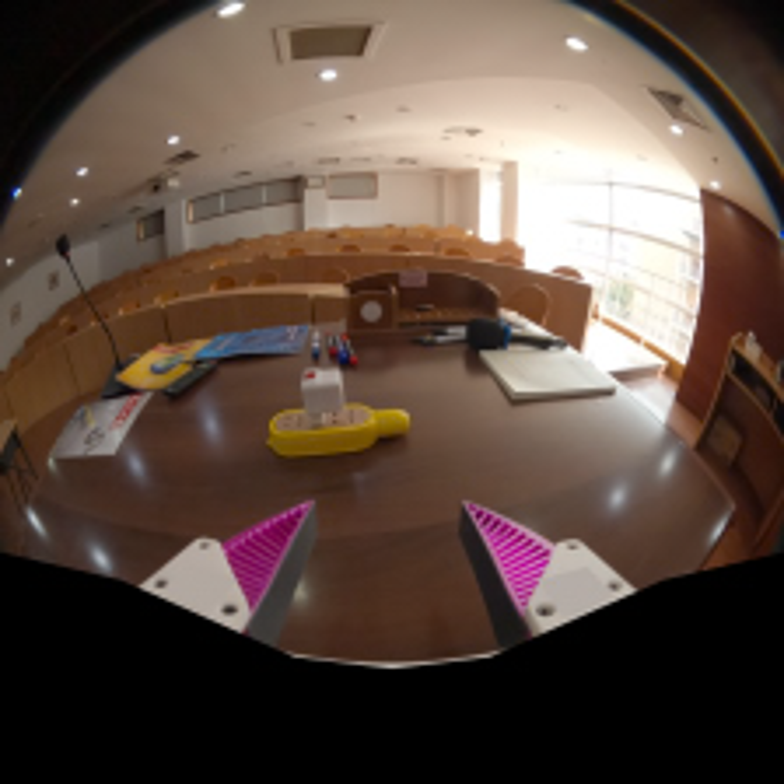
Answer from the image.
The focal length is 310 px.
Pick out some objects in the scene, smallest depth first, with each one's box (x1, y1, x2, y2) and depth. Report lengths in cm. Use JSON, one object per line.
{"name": "small white box", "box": [301, 368, 343, 420], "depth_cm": 34.6}
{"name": "yellow plastic bottle", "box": [266, 402, 410, 458], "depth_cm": 36.0}
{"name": "white notebook", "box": [480, 346, 616, 399], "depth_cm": 55.2}
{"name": "yellow booklet", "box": [116, 340, 210, 392], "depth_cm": 60.3}
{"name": "black microphone", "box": [466, 318, 567, 350], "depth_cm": 64.9}
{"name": "wooden desk organizer", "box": [346, 270, 500, 329], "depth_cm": 71.5}
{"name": "blue booklet", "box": [196, 326, 308, 360], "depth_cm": 71.6}
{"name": "wooden chair", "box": [504, 284, 550, 326], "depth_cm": 204.7}
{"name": "wooden chair", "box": [322, 266, 350, 284], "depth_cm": 269.3}
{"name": "wooden chair", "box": [248, 270, 280, 287], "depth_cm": 292.5}
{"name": "wooden chair", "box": [154, 290, 178, 308], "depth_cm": 301.0}

